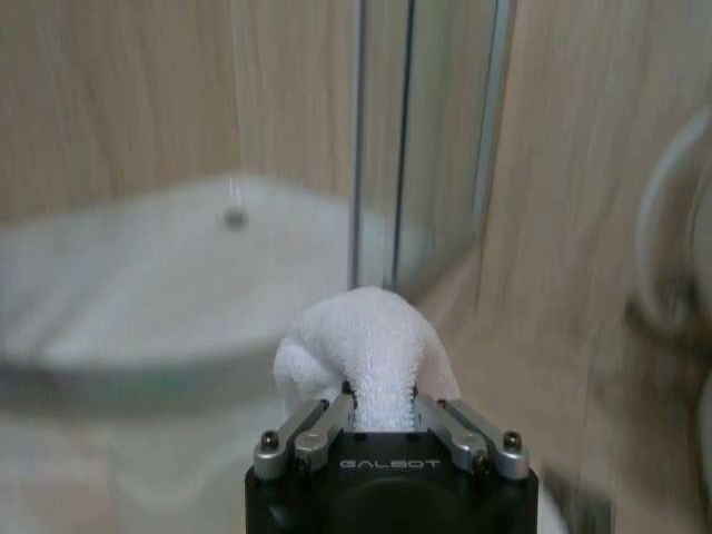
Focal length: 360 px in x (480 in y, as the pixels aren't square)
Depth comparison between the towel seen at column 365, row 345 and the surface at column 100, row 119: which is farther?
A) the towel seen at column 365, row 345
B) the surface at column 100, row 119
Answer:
B)
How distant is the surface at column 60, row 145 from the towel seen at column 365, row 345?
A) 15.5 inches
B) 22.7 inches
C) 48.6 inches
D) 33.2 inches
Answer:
D)
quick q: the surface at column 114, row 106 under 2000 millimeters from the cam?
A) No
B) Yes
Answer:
B)
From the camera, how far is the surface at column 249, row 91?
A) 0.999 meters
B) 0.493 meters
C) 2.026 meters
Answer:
A)
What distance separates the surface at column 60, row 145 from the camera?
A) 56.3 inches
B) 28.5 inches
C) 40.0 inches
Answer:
B)
